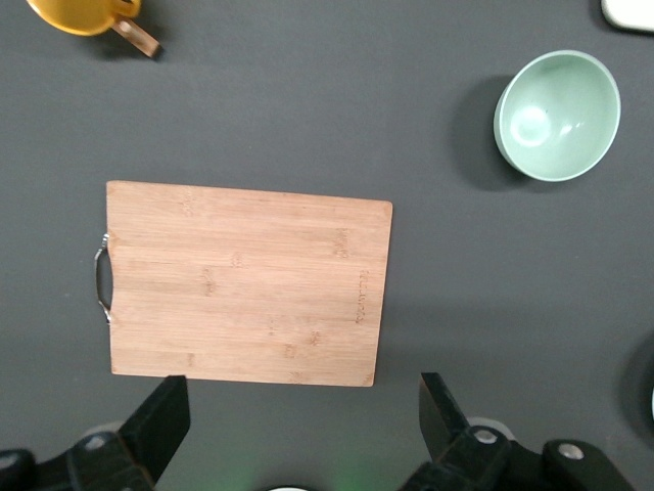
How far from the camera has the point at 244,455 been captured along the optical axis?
53.3cm

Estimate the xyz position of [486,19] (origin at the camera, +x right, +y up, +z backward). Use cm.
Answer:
(18.1, 26.5, -45.2)

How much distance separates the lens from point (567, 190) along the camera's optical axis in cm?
49.3

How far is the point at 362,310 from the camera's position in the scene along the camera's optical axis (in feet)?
1.619

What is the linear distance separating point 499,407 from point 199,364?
1.332ft

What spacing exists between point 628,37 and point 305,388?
58.3 cm

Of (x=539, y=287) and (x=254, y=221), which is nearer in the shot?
(x=254, y=221)

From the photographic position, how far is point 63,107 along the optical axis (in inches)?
17.42

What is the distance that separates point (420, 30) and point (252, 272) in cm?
34.2

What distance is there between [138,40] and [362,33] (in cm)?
24.1

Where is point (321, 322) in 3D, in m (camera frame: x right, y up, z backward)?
(-0.011, -0.091, -0.494)

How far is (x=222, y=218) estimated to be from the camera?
1.519ft

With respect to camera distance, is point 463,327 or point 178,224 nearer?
point 178,224

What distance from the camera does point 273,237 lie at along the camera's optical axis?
18.51 inches

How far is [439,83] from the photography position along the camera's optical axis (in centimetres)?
46.2

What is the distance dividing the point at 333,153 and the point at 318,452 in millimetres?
397

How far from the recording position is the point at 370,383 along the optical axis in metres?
0.514

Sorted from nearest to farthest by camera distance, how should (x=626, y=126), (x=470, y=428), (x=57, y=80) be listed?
(x=470, y=428) → (x=57, y=80) → (x=626, y=126)

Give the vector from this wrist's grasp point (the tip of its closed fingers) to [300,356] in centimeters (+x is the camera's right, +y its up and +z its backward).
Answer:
(-2.6, -7.2, -33.7)

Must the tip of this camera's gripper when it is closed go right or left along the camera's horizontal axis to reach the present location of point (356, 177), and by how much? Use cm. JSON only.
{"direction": "right", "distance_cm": 4.2}

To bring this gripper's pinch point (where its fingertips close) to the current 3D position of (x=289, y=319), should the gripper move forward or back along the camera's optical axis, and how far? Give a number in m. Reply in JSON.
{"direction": "forward", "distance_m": 0.326}

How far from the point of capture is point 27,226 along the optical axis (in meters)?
0.463

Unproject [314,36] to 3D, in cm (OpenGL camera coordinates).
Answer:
(-1.8, 24.1, -44.5)

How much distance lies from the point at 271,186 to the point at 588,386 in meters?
0.508

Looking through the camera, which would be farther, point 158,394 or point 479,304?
point 479,304

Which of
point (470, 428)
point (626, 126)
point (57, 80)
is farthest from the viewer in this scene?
point (626, 126)

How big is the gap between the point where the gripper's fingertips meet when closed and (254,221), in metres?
0.326
